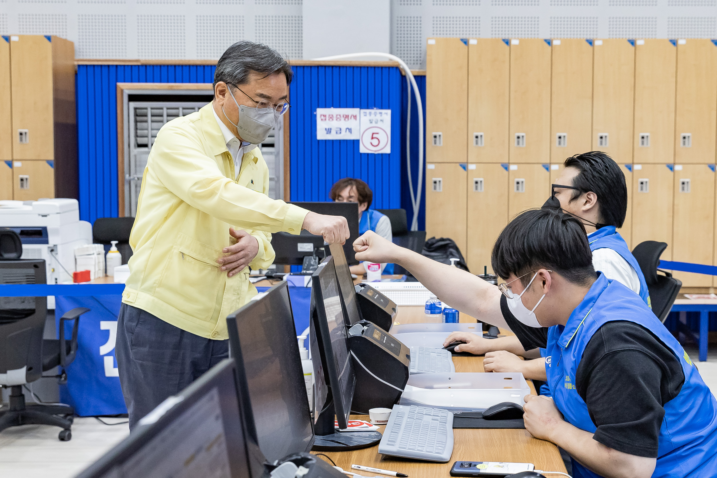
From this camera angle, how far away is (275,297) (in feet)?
3.55

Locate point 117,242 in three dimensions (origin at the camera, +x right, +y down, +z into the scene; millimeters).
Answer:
(-1795, 26, 4359)

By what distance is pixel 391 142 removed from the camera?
5289 mm

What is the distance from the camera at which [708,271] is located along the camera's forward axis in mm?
4234

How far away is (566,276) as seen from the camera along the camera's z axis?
137cm

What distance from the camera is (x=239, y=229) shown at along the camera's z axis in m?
1.75

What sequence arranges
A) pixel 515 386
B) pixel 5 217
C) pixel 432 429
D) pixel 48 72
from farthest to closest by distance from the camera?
pixel 48 72
pixel 5 217
pixel 515 386
pixel 432 429

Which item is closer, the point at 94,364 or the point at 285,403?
the point at 285,403

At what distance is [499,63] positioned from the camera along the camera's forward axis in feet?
17.2

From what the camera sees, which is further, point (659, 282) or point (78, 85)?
point (78, 85)

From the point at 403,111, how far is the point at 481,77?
0.81m

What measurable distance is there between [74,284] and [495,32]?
4.62m

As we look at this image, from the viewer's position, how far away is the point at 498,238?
1438 millimetres

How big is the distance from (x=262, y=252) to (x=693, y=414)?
1.23 m

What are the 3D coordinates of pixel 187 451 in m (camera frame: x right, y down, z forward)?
(-0.17, 0.21, 0.57)

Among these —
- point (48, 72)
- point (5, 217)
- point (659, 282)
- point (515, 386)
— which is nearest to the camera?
point (515, 386)

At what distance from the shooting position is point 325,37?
5.50 m

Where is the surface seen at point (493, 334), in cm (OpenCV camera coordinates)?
(54, 38, 232)

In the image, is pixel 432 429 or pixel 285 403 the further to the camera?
pixel 432 429

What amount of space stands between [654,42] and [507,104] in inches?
54.6

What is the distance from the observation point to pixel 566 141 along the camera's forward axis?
529cm

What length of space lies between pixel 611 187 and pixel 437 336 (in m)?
0.87

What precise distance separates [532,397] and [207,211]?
3.12ft
